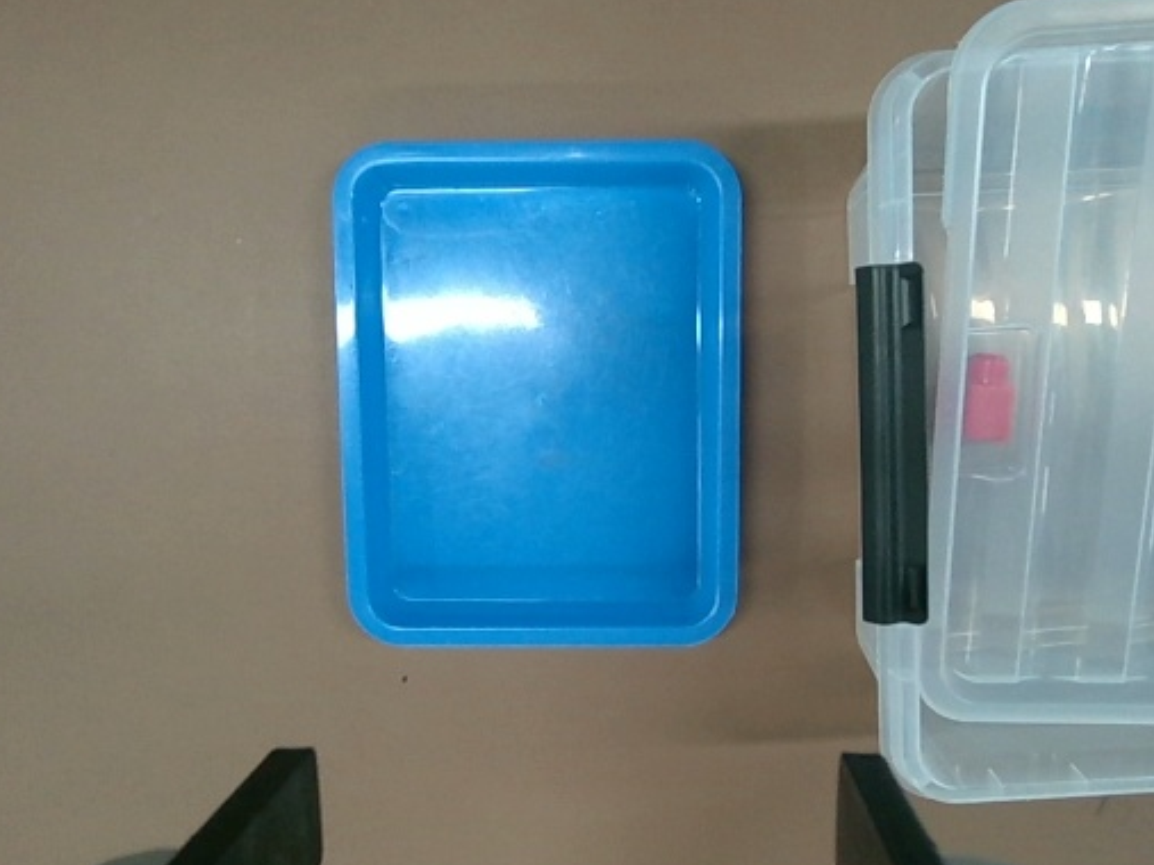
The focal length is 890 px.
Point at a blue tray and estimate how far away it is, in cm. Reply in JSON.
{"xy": [538, 394], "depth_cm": 60.6}
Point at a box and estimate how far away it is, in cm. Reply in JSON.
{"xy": [1102, 763], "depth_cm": 46.7}
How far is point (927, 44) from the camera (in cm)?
58.0
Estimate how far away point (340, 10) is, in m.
0.58
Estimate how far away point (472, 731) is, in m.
0.64
